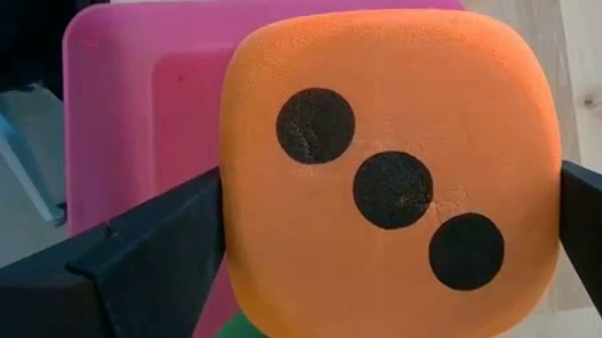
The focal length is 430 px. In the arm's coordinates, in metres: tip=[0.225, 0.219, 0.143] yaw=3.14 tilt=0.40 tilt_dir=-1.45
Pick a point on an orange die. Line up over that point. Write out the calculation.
Orange die: pixel (389, 184)
Where the gripper would land: (402, 187)
Error right in the image ≈ -0.003 m
Error up in the image ≈ 0.004 m
Image right, in the arm's axes = (cos(yaw), sin(yaw)) = (cos(3.14), sin(3.14)) = (-1.000, 0.002)
Image up, in the arm's axes = (-sin(yaw), cos(yaw)) = (-0.002, -1.000)
Move = error right × image right + error up × image up = -0.003 × (-1.000, 0.002) + 0.004 × (-0.002, -1.000) = (0.003, -0.004) m
Target = tip + move = (0.225, 0.219) + (0.003, -0.004) = (0.228, 0.215) m
Distance to move = √(0.003² + (-0.004)²) = 0.005 m
Lined up before moving (within 0.02 m)? 0.005 < 0.02, so yes
